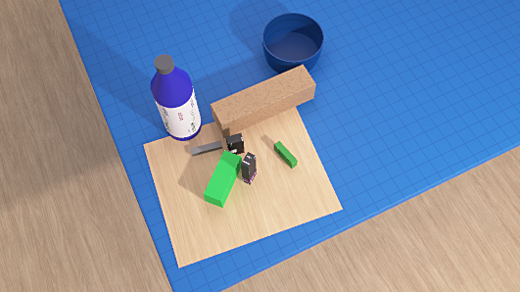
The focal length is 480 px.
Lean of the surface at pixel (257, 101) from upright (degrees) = 90
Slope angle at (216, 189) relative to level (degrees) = 0
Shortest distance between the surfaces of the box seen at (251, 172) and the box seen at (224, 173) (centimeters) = 1.4
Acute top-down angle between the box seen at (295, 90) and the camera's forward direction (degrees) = 65
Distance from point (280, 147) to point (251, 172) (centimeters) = 8.3
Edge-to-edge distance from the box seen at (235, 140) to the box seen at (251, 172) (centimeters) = 3.8
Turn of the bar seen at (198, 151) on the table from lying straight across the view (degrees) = 16
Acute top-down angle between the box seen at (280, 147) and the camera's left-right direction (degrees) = 51
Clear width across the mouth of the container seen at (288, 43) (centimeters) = 12.1
